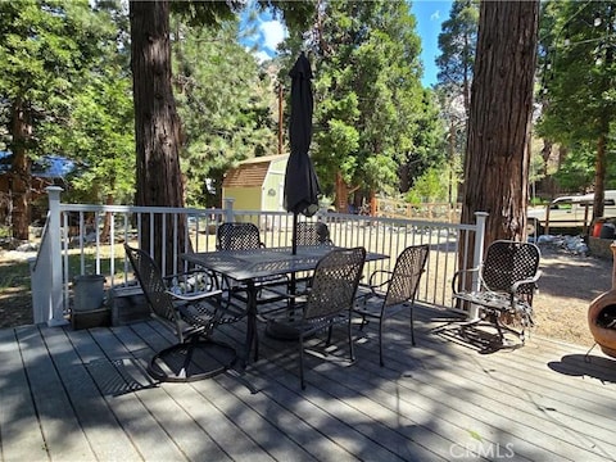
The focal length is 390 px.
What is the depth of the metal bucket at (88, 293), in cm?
339.3
